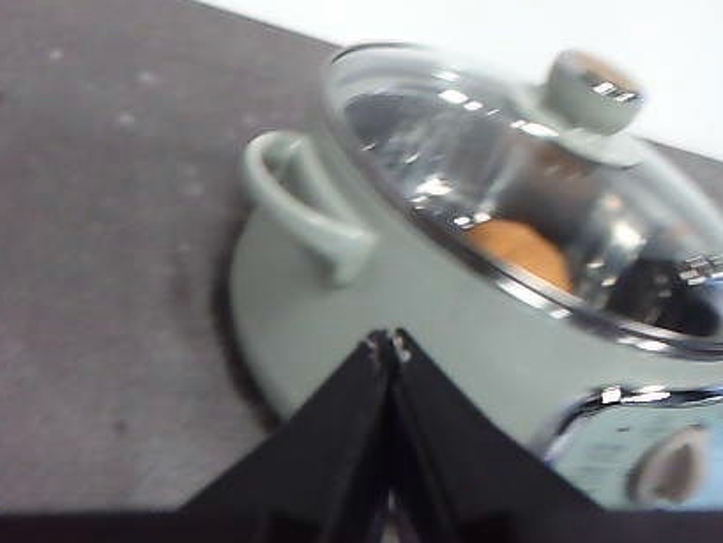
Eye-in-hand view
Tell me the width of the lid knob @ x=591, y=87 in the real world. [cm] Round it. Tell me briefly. The real width of the lid knob @ x=591, y=87 is roughly 4 centimeters.
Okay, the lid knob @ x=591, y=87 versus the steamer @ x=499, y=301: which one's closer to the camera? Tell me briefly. Between the lid knob @ x=591, y=87 and the steamer @ x=499, y=301, the lens is nearest to the steamer.
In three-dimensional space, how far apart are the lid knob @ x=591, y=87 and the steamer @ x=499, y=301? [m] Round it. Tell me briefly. The direct distance between the lid knob @ x=591, y=87 and the steamer @ x=499, y=301 works out to 0.12 meters.
